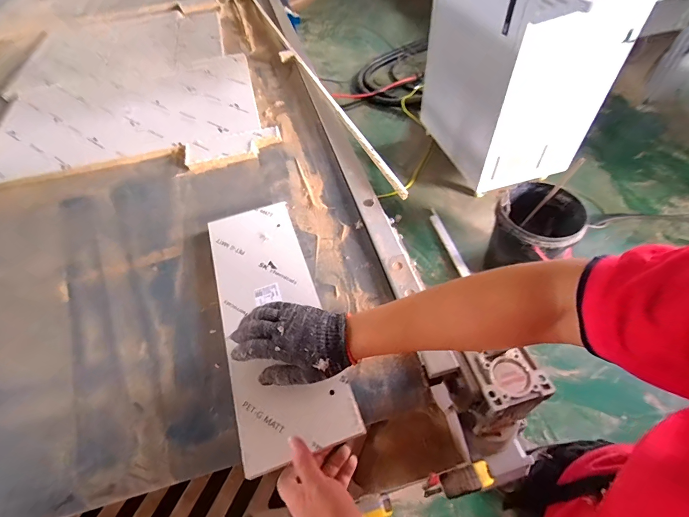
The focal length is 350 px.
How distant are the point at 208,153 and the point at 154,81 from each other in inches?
20.98

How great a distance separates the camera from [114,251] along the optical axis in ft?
2.24

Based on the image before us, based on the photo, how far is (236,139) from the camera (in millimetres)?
854

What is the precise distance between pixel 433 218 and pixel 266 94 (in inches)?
50.37

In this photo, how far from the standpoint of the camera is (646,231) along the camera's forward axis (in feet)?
6.19

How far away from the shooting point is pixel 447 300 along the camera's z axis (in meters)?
0.37

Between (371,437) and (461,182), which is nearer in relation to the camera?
(371,437)

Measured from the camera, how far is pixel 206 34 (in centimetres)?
134.9

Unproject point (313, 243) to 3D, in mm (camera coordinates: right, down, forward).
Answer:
(-57, -28, 648)

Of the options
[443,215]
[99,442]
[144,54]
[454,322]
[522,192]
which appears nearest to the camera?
[454,322]

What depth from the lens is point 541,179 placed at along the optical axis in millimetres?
2167

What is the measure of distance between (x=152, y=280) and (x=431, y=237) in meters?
1.70

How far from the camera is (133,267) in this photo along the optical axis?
653 millimetres

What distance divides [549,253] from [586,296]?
1292mm

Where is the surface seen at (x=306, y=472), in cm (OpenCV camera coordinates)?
(-4.0, 22.8, 37.2)

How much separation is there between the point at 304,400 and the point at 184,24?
1.65m

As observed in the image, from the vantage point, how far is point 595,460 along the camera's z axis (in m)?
0.51

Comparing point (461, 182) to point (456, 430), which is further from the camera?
point (461, 182)

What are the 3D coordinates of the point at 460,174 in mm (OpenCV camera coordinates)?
(759, -548, 2281)

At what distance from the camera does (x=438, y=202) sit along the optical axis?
2195 millimetres

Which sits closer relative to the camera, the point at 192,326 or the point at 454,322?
the point at 454,322

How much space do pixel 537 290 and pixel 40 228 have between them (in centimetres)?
88.9

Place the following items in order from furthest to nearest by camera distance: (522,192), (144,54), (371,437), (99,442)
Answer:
(522,192), (144,54), (371,437), (99,442)
